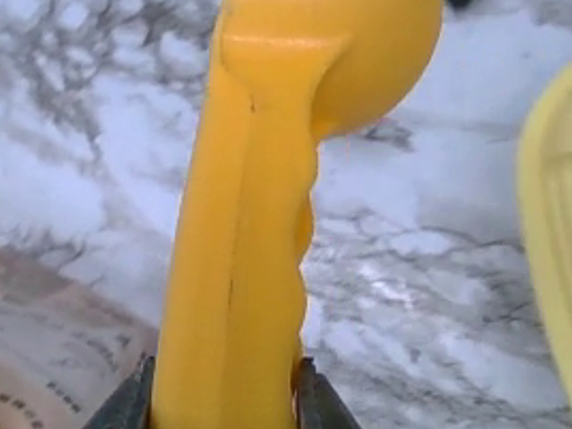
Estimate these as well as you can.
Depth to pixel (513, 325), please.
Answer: 17.6 inches
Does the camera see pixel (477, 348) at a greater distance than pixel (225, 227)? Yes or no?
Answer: Yes
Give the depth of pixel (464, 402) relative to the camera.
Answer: 17.5 inches
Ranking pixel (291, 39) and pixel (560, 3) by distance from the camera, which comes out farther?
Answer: Pixel (560, 3)
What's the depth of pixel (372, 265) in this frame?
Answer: 18.8 inches
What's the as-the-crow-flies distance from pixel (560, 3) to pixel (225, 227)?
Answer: 15.8 inches
